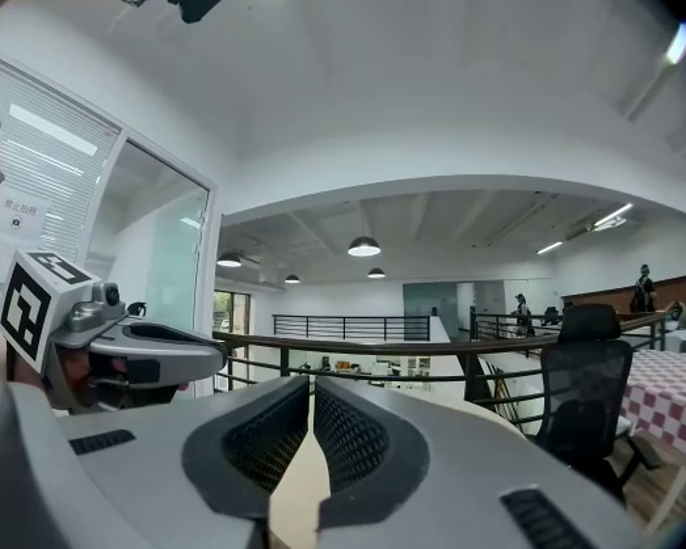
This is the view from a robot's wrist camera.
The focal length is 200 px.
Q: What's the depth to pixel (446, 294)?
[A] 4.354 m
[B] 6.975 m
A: B
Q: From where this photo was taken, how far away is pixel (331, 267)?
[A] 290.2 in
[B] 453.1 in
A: A
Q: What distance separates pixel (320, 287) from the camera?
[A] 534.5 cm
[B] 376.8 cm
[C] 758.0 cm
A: C
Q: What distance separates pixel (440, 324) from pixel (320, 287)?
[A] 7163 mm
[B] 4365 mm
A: B
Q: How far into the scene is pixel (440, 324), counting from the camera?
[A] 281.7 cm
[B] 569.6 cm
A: B
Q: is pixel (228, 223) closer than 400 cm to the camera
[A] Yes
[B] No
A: A
